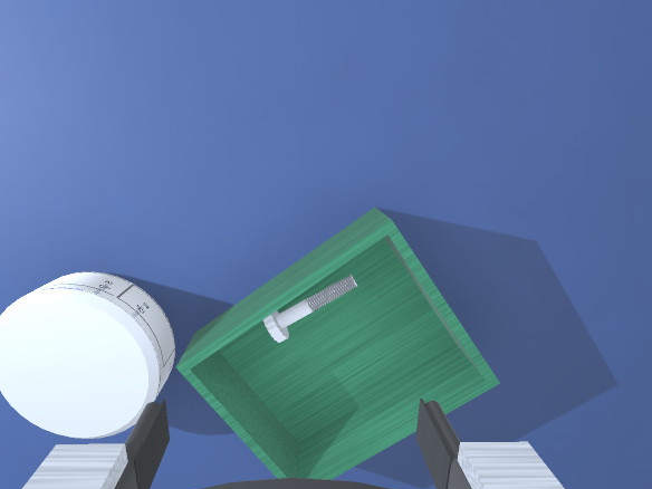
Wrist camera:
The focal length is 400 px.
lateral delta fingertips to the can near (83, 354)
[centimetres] Left: 10 cm.
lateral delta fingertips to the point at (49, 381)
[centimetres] Left: 12 cm.
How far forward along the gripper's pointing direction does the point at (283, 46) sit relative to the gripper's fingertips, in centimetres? 12 cm.
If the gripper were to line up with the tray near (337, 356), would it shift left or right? Right.
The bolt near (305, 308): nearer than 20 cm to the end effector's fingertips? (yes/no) Yes.
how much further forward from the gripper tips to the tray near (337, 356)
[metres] 0.11 m.
